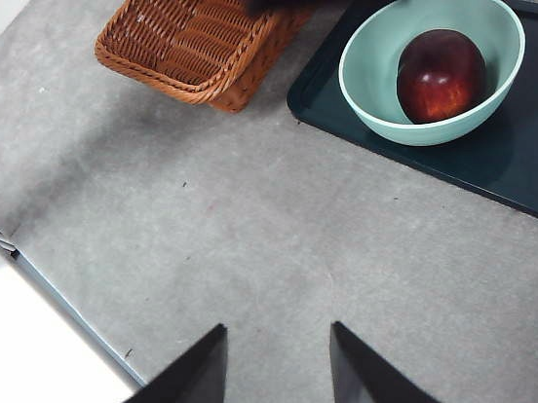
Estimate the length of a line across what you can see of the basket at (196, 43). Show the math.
Physical size ~ 18.4 cm
Edge pixels: (96, 55), (279, 55)
Apparent size = 279 - 96 = 183 px
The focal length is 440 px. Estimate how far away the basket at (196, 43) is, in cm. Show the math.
Distance = focal length * physical size / apparent size = 440 * 18.4 / 183 = 44.2 cm
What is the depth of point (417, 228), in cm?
31.7
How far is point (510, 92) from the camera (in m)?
0.328
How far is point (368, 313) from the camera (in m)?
0.306
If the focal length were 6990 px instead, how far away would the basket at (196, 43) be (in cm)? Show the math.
Distance = focal length * physical size / apparent size = 6990 * 18.4 / 183 = 702.8 cm
